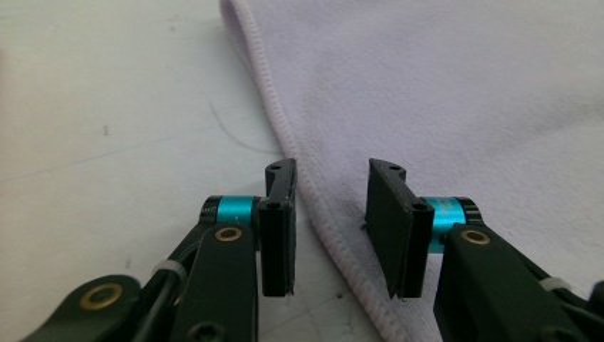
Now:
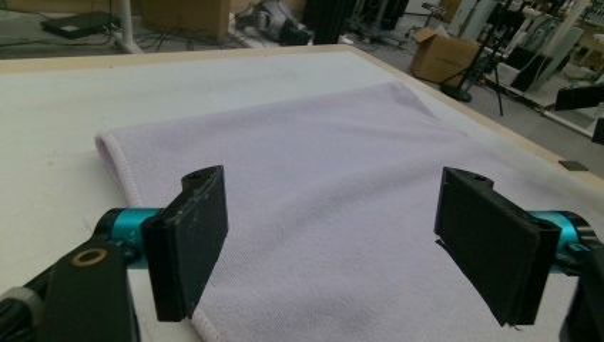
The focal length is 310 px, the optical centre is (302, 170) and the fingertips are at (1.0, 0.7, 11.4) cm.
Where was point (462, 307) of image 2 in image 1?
out of view
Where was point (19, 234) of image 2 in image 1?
[142, 109]
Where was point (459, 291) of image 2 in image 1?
out of view
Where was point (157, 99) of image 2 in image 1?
out of view
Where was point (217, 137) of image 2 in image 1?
[368, 13]
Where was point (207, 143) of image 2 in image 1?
[356, 19]
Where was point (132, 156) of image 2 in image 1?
[266, 25]
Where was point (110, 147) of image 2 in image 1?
[239, 10]
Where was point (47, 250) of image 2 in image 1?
[170, 134]
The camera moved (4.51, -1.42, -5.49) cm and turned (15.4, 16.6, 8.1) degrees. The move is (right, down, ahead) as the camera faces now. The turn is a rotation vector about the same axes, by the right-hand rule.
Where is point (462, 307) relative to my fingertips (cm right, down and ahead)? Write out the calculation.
Match in image 1: out of view, so can't triangulate
Depth ≈ 19.3 cm
Right of the camera ≈ 10.1 cm
Down from the camera ≈ 8.6 cm
From the fingertips = (right, down, depth) − fingertips = (10.1, 8.6, 19.3) − (1.0, 0.7, 11.4) = (9.1, 7.9, 7.9) cm
Would closing now pinch that exact spot? no
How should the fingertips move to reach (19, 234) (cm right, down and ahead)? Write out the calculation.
Match in image 1: (142, 109)
Lens distortion: small, but there's too little parallax to triangulate reliably
Depth ≈ 16.1 cm
Right of the camera = (x − centre x) × depth / focal length = (19 − 302) × 16.1 / 310 = -14.7 cm
Down from the camera = (y − centre y) × depth / focal length = (234 − 170) × 16.1 / 310 = 3.3 cm
From the fingertips = (right, down, depth) − fingertips = (-14.7, 3.3, 16.1) − (1.0, 0.7, 11.4) = (-15.7, 2.6, 4.7) cm
Would closing now pinch that exact spot? no
